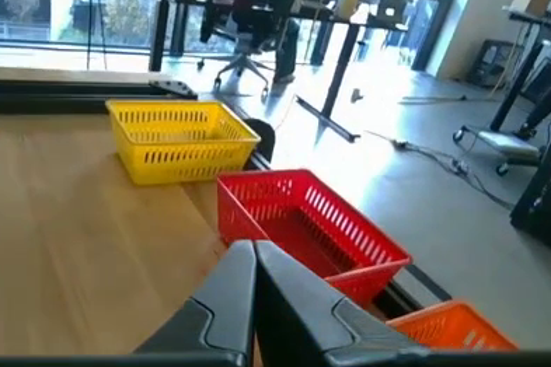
Looking at this image, is the yellow bin at (x=198, y=150) too wide for a gripper whose fingers open to 11 cm? (Y/N) Y
So to get the orange bin at (x=447, y=327) to the yellow bin at (x=198, y=150), are we moving it closer to the camera or farther from the camera? farther
quick one: in the image, would the orange bin at (x=447, y=327) go down or up to get to the yellow bin at (x=198, y=150)? up
Horizontally in the photo, is the path from the yellow bin at (x=198, y=150) to the orange bin at (x=447, y=327) to the right or to the left? right
